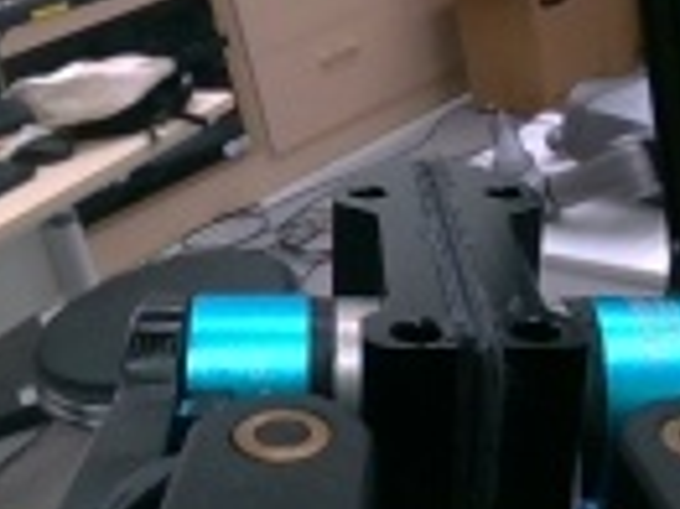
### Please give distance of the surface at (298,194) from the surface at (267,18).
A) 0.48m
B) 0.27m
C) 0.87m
A)

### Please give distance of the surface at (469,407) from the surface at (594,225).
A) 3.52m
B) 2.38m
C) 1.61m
B)

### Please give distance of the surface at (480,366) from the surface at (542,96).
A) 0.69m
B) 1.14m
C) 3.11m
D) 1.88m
C)

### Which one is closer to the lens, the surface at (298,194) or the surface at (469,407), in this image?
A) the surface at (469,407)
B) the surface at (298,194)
A)

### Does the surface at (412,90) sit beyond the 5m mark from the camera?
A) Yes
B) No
B)

